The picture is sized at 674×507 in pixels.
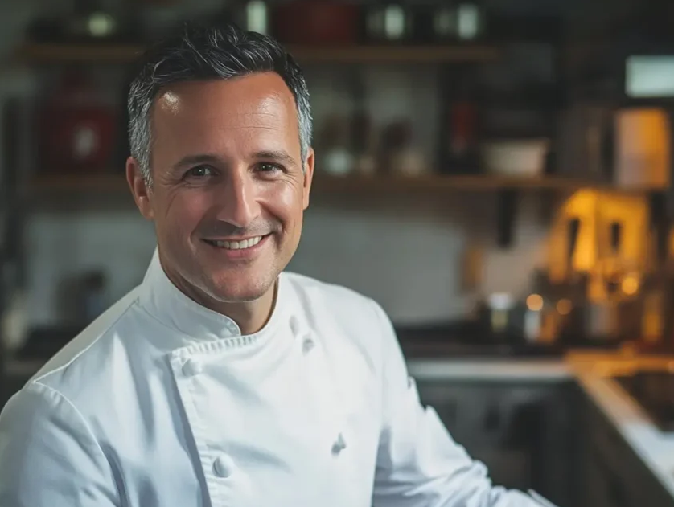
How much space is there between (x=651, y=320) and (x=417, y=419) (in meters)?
2.33

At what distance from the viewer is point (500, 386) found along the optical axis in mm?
3411

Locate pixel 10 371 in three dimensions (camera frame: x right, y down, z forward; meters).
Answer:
(-1.11, 0.40, 3.44)

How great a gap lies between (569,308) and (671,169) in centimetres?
107

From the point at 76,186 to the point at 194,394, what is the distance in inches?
103

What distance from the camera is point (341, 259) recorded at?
13.4ft

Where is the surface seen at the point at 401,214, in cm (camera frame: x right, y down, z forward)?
(26, -15, 406)

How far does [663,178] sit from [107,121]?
2.02 metres

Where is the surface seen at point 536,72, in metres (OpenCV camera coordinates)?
(0.78, -0.71, 3.97)

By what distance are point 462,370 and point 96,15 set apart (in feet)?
6.04

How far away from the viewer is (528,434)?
3.43 metres

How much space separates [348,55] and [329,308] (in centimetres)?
227

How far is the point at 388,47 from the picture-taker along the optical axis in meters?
3.68

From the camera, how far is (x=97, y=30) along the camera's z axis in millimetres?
3727

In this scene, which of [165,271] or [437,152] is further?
[437,152]

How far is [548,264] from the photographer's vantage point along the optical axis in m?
4.07

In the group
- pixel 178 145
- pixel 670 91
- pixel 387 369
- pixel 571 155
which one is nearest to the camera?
pixel 178 145

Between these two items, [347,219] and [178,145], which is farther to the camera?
[347,219]

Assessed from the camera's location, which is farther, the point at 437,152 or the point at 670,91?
the point at 437,152

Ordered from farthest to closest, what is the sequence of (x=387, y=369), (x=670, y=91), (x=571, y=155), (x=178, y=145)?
1. (x=571, y=155)
2. (x=670, y=91)
3. (x=387, y=369)
4. (x=178, y=145)

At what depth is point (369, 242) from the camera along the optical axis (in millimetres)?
4074

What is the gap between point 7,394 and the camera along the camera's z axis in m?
3.47

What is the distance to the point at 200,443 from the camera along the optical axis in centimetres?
128
